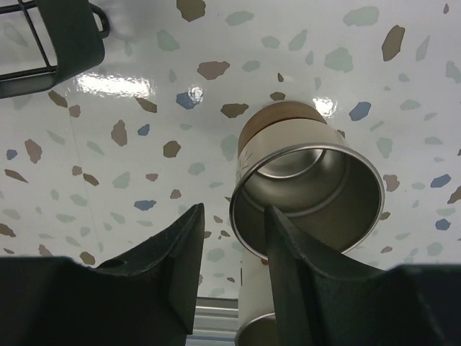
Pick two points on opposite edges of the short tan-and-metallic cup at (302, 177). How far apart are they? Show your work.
Real size ≈ 6.5 cm
Edges: (236, 183), (376, 171)
Apparent size = √((376 − 236)² + (183 − 171)²) = 141 px
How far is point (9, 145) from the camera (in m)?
0.215
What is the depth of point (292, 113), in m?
0.168
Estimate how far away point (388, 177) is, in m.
0.230
